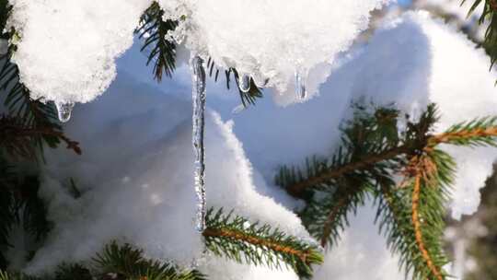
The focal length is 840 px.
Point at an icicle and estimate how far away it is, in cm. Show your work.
Location: (199, 136)
Endpoints: (197, 55), (201, 230)
Apparent size = √((201 − 197)² + (230 − 55)²) = 175 px
True size ≈ 10.6 cm
Distance from the camera = focal length × true size ÷ apparent size = 840 × 10.6 ÷ 175 = 50.9 cm
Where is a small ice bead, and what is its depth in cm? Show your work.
Location: (301, 84)
Endpoints: (300, 69), (301, 99)
Apparent size = √((301 − 300)² + (99 − 69)²) = 30 px
True size ≈ 1.6 cm
Distance from the camera = focal length × true size ÷ apparent size = 840 × 1.6 ÷ 30 = 44.8 cm
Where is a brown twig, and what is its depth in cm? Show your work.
Location: (346, 169)
Endpoints: (287, 190), (408, 147)
Apparent size = √((408 − 287)² + (190 − 147)²) = 128 px
True size ≈ 9.7 cm
Distance from the camera = focal length × true size ÷ apparent size = 840 × 9.7 ÷ 128 = 63.7 cm
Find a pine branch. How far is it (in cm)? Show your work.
Location: (352, 152)
Endpoints: (286, 189), (413, 126)
Apparent size = √((413 − 286)² + (189 − 126)²) = 142 px
True size ≈ 10.7 cm
Distance from the camera = focal length × true size ÷ apparent size = 840 × 10.7 ÷ 142 = 63.3 cm
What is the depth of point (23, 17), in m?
0.452
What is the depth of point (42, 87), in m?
0.451
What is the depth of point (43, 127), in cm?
51.9
